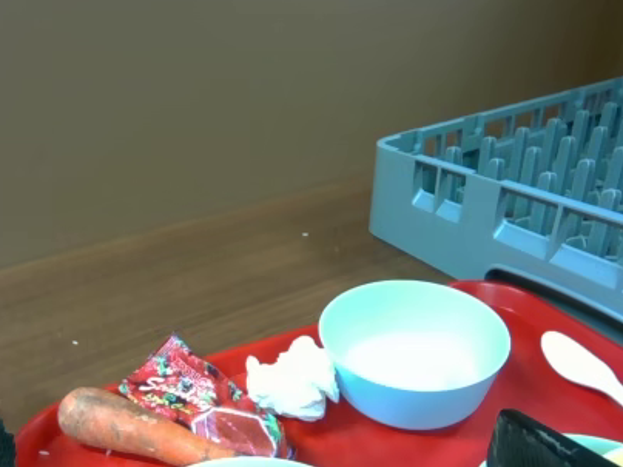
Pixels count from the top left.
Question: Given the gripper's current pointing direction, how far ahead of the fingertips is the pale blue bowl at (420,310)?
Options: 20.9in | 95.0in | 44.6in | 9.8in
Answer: 9.8in

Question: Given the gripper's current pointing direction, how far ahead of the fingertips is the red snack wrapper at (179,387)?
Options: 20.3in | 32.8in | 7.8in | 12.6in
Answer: 7.8in

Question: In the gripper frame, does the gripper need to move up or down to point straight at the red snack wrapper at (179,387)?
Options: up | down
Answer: down

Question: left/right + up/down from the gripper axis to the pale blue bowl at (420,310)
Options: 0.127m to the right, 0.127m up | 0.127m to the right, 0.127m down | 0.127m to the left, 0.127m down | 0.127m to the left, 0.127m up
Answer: 0.127m to the right, 0.127m down

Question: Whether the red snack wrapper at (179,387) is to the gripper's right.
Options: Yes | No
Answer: No

